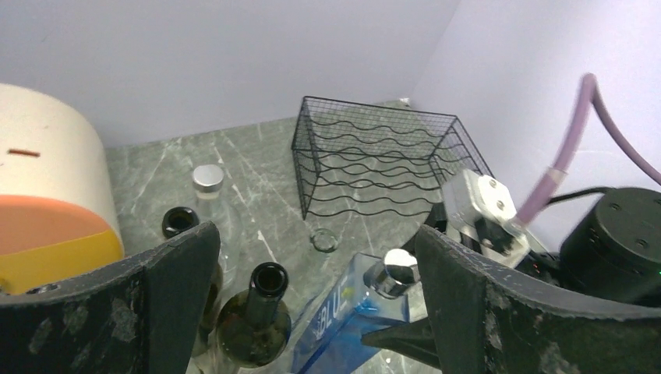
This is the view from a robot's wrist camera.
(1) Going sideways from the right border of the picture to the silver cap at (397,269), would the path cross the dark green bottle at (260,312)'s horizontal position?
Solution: no
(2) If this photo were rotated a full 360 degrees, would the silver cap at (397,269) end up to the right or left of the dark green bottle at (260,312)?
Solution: right
